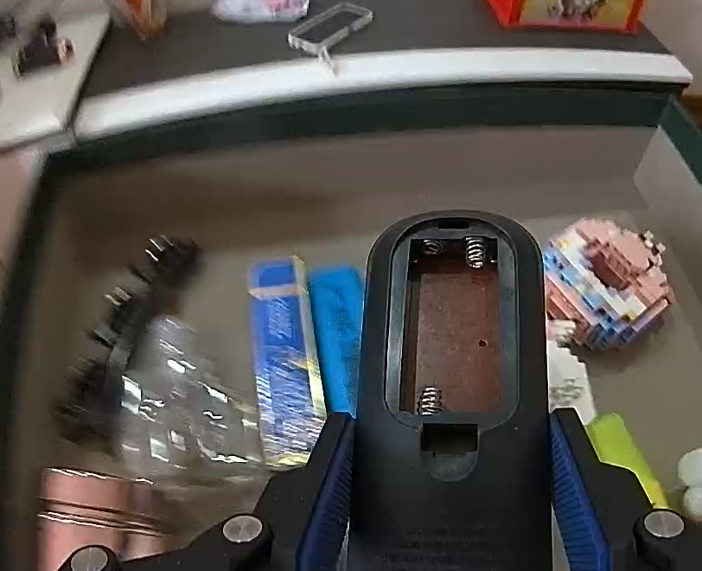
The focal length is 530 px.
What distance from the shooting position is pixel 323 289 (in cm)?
19.6

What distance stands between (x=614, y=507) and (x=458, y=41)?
3.114 feet

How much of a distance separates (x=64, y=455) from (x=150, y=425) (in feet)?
0.135

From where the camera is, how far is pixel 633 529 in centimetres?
6.8

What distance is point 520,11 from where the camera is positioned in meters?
0.893

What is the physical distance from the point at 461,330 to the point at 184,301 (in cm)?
12.9

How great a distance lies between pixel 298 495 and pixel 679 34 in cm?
160.7

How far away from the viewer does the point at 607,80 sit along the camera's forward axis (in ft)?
2.796

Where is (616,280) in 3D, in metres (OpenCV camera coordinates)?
(0.100, -0.002, 0.185)

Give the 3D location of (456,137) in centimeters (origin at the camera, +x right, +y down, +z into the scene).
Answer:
(4.2, -6.1, 21.2)

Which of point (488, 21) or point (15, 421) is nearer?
point (15, 421)

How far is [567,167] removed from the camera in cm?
22.5

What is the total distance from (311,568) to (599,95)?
0.702 feet

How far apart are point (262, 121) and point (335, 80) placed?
0.664 metres

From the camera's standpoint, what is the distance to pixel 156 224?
218mm

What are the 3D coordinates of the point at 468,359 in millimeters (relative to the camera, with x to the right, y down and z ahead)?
(25, 16, 114)

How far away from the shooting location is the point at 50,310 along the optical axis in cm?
17.9

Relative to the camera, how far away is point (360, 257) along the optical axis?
0.721 ft

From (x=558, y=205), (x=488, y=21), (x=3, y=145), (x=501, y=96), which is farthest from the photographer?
(x=488, y=21)

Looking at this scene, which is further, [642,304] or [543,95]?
[543,95]

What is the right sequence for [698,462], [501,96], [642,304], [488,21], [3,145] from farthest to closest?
1. [488,21]
2. [3,145]
3. [501,96]
4. [642,304]
5. [698,462]

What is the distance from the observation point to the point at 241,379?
0.569 feet

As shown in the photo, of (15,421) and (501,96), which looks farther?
(501,96)
